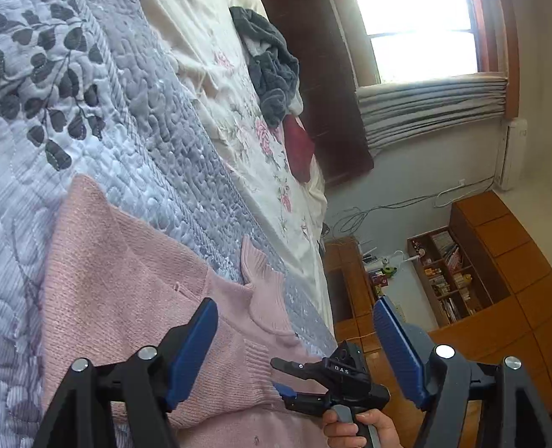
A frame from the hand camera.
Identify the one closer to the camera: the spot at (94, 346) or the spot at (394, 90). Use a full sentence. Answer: Of the spot at (94, 346) and the spot at (394, 90), the shallower in depth is the spot at (94, 346).
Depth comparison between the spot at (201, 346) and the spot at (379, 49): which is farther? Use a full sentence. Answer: When the spot at (201, 346) and the spot at (379, 49) are compared by camera distance, the farther is the spot at (379, 49).
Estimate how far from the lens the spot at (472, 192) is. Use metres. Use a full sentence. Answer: Relative to the camera, the spot at (472, 192) sits at a depth of 2.2 meters.
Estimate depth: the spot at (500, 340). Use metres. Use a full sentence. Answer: The spot at (500, 340) appears at a camera distance of 1.2 meters.
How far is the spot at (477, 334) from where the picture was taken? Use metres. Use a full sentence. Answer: From where the picture was taken, the spot at (477, 334) is about 1.4 meters away.
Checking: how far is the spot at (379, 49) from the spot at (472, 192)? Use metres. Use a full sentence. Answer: The distance of the spot at (379, 49) from the spot at (472, 192) is about 1.9 meters.
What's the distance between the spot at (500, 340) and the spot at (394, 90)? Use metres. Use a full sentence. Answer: The actual distance between the spot at (500, 340) and the spot at (394, 90) is close to 2.0 meters.
